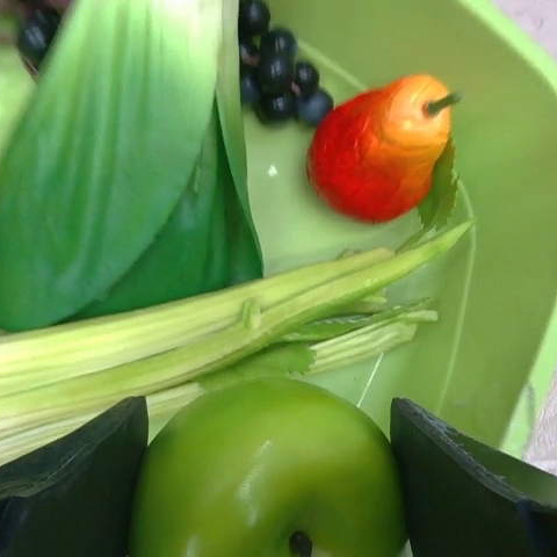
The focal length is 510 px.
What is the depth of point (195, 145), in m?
0.173
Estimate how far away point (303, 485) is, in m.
0.106
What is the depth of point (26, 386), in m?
0.184
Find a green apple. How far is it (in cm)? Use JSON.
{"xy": [268, 482], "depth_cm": 10.3}
